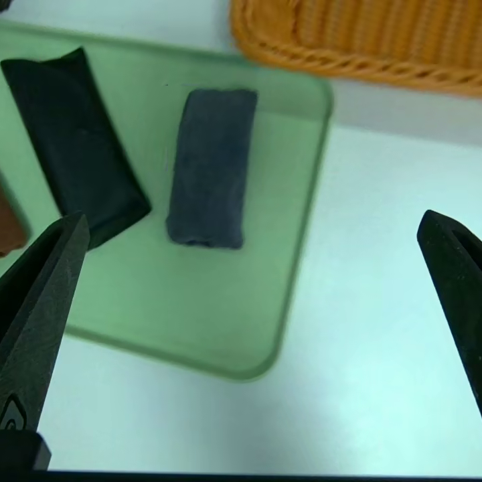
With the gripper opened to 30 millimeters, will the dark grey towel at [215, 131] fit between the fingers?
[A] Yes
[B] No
[B] No
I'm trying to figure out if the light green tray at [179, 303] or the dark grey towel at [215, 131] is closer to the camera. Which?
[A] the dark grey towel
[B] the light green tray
[A] the dark grey towel
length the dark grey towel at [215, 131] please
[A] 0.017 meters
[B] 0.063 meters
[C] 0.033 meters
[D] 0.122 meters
[D] 0.122 meters
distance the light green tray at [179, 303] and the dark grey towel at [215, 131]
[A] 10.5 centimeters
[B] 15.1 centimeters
[B] 15.1 centimeters
